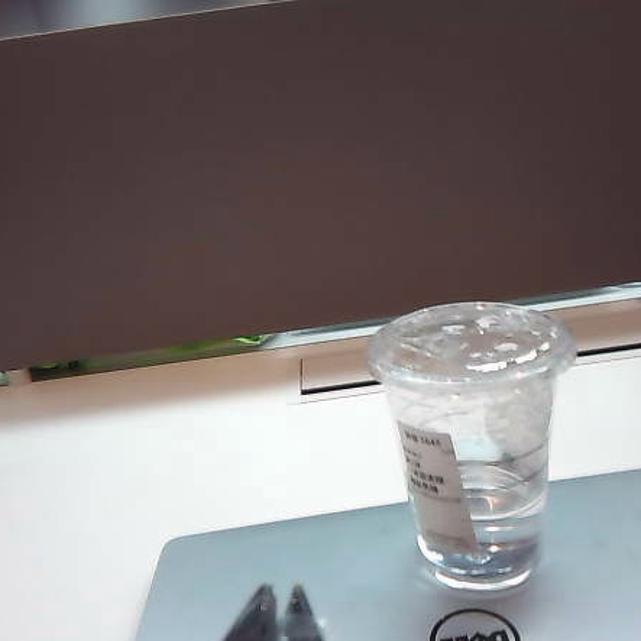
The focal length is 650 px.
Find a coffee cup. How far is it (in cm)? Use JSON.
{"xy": [475, 442], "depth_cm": 30.8}
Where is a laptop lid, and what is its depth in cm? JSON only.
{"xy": [637, 579], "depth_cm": 33.0}
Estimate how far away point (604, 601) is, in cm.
31.9
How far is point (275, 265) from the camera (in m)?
0.73
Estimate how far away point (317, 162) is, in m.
0.69
